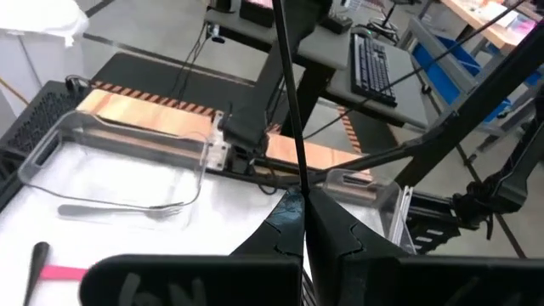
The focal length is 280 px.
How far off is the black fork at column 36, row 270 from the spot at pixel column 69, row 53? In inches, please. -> Roughly 50 in.
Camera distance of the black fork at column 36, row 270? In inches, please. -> Roughly 16 in.
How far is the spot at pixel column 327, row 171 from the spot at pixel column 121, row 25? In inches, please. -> Roughly 105 in.
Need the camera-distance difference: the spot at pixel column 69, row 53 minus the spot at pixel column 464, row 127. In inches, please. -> Roughly 31 in.
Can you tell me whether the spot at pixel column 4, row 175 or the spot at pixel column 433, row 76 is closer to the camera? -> The spot at pixel column 4, row 175.
